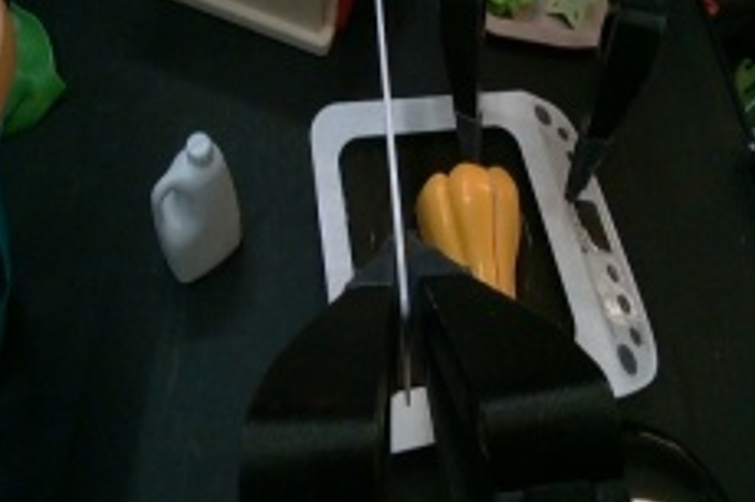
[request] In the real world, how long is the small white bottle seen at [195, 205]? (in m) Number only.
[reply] 0.06
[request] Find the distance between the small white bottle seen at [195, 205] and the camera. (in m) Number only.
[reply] 0.25
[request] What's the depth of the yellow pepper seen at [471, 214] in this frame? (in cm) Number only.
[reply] 25
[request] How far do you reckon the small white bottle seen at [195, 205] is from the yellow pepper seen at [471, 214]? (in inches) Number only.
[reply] 5
